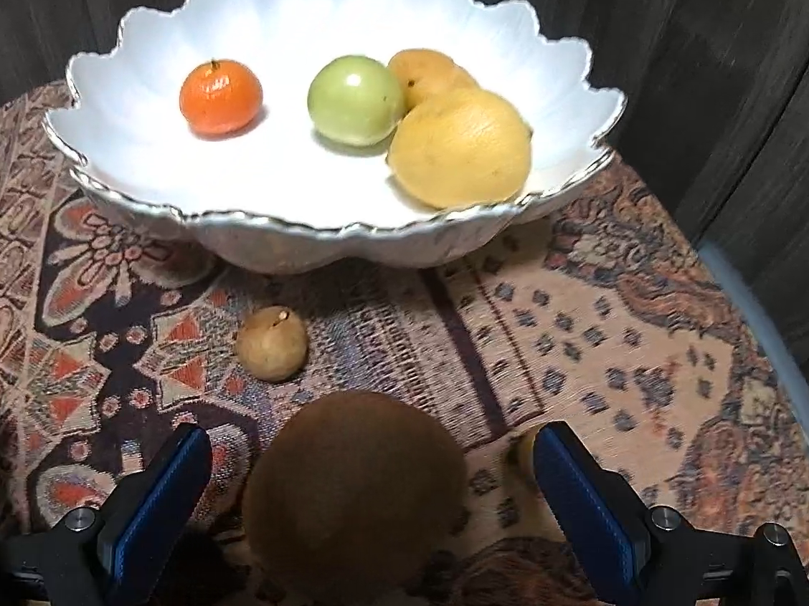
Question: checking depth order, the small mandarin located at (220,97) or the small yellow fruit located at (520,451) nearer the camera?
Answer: the small yellow fruit

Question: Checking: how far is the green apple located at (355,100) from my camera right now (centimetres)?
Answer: about 19.2 centimetres

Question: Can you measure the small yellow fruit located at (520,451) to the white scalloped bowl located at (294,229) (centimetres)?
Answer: about 10.3 centimetres

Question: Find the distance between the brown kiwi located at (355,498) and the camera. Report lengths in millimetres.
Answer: about 96 millimetres

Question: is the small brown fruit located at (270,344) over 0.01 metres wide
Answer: yep

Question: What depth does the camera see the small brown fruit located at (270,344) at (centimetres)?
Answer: about 14.5 centimetres

